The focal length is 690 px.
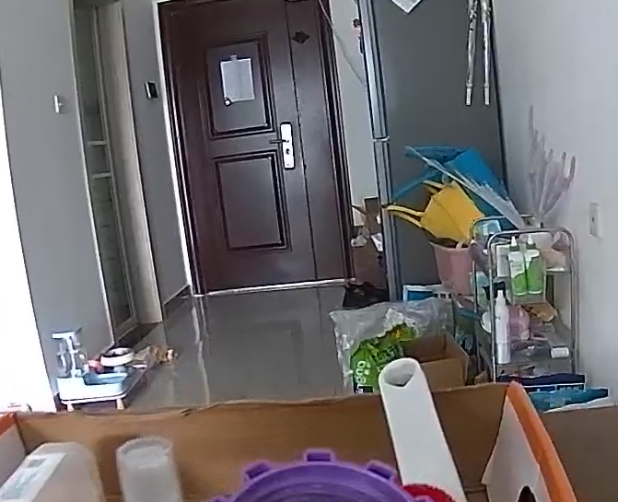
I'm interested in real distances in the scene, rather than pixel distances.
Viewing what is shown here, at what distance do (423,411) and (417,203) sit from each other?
2.45 meters

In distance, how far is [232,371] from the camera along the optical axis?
3140mm

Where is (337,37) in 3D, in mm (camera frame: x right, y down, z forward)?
(183, -1440, 4452)

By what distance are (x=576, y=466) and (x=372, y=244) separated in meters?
3.59

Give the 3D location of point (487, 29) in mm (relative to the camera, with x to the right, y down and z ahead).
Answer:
(736, -949, 2727)

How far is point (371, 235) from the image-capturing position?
3855 mm

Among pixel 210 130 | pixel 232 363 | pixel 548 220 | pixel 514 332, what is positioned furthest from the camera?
pixel 210 130

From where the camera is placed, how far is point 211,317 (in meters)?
4.13

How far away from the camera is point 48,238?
2.85 metres

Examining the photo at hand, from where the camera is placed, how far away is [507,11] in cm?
243.3

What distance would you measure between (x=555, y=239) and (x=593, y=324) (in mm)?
254

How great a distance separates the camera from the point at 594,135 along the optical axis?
1611 mm

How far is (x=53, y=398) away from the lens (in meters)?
2.70

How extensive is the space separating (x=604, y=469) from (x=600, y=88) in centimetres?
135.1

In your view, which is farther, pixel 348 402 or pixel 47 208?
pixel 47 208

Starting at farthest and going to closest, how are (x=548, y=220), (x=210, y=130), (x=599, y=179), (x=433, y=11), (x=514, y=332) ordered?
(x=210, y=130) > (x=433, y=11) > (x=548, y=220) > (x=514, y=332) > (x=599, y=179)

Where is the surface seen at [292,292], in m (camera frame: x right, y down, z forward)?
(-0.110, 0.275, 4.568)

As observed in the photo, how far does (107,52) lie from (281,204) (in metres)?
1.56

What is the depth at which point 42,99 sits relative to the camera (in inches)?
113.38

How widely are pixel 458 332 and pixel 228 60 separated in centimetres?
287.9

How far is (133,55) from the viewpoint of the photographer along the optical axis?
406.5cm

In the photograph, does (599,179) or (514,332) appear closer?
(599,179)

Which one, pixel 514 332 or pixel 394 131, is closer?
pixel 514 332
